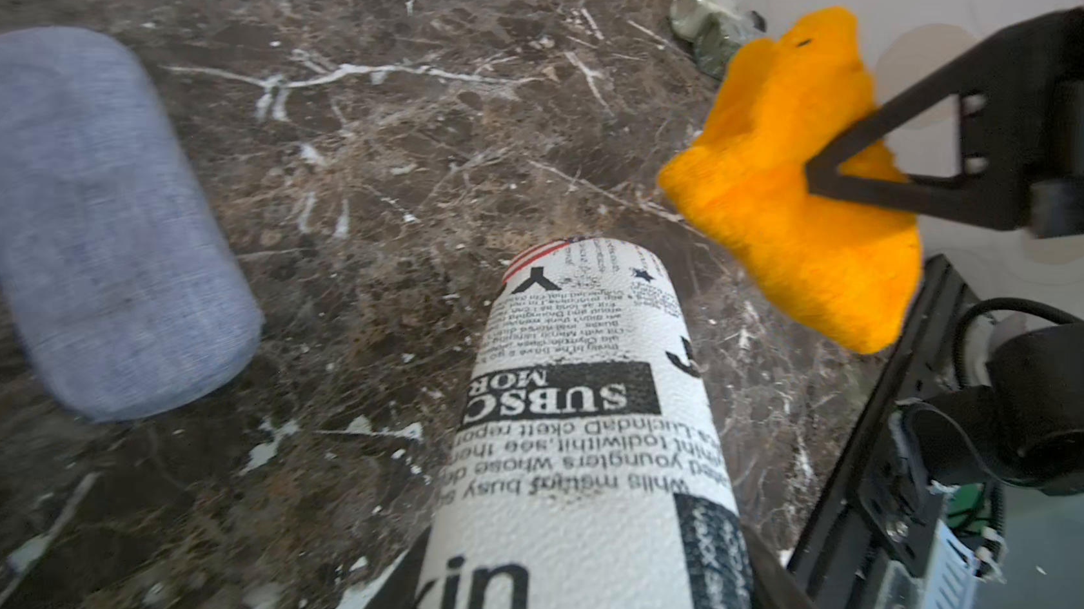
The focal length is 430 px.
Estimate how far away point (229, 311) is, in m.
0.164
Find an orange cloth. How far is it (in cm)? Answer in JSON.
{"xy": [828, 254], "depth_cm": 19.6}
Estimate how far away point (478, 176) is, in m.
0.283
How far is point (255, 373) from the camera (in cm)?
18.8
